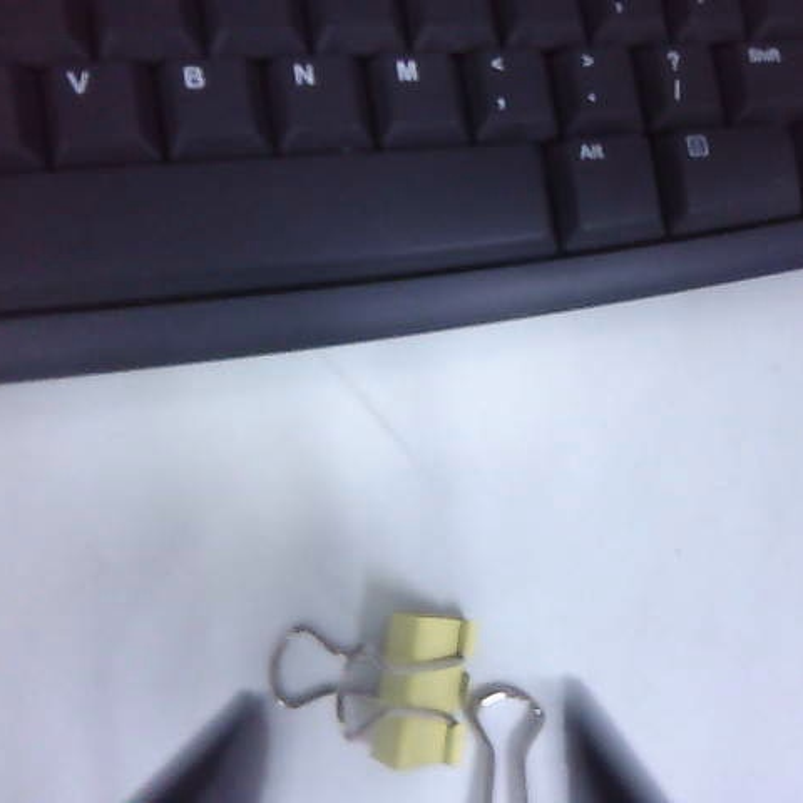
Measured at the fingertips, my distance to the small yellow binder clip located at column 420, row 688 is 5 centimetres.
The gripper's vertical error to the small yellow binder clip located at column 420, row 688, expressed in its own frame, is 3 centimetres down.
